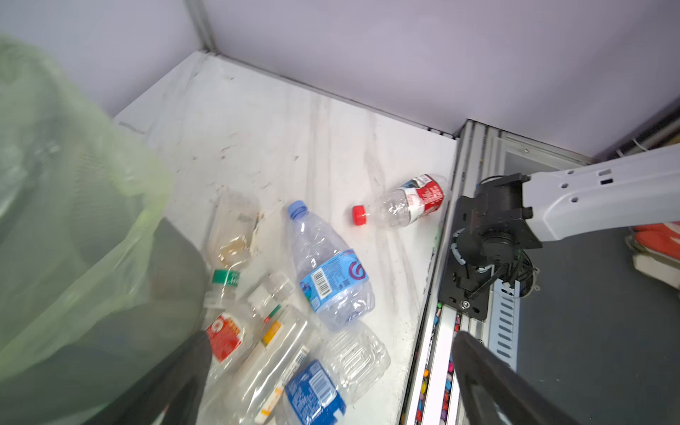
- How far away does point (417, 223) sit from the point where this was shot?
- Approximately 43.4 centimeters.
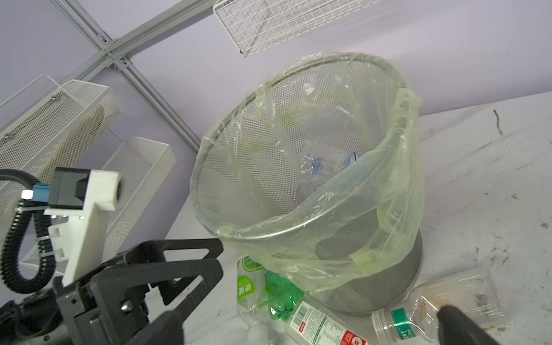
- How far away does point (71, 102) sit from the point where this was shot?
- Approximately 67.7 centimeters.
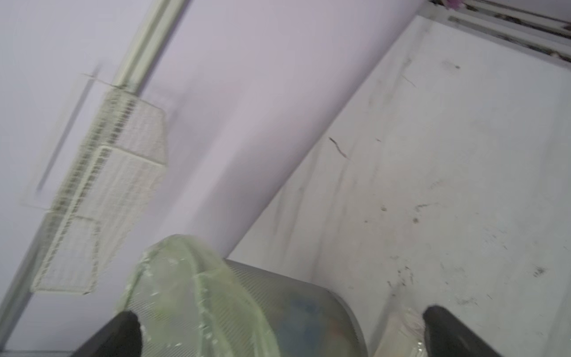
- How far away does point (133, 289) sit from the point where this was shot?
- Approximately 44.3 centimeters.
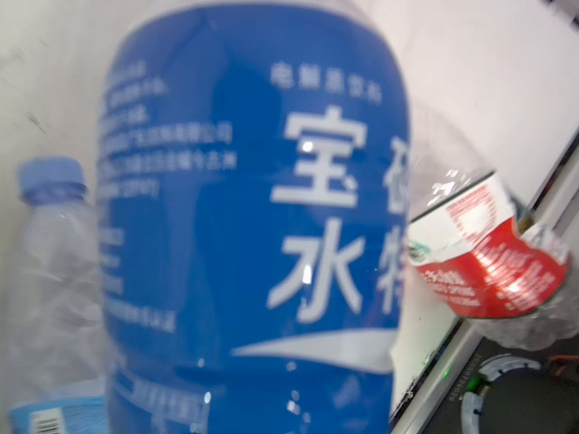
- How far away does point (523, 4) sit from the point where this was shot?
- Approximately 27.6 centimeters.
